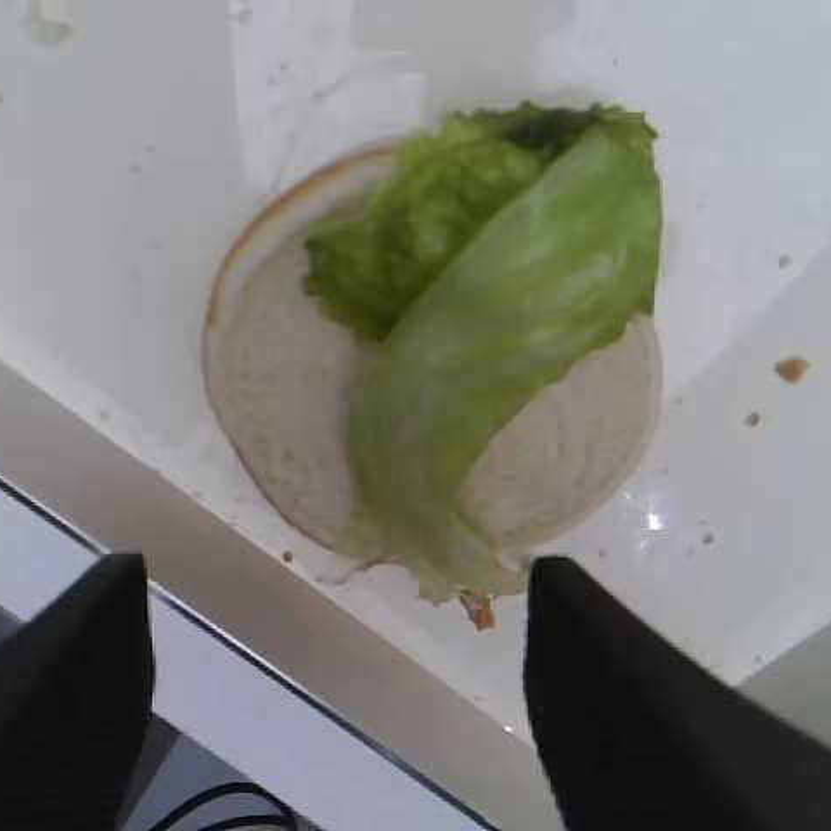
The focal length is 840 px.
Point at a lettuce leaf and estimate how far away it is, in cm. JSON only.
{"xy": [553, 272], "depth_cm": 14.3}
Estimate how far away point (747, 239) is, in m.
0.17
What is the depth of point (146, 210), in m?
0.18
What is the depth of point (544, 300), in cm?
14.4
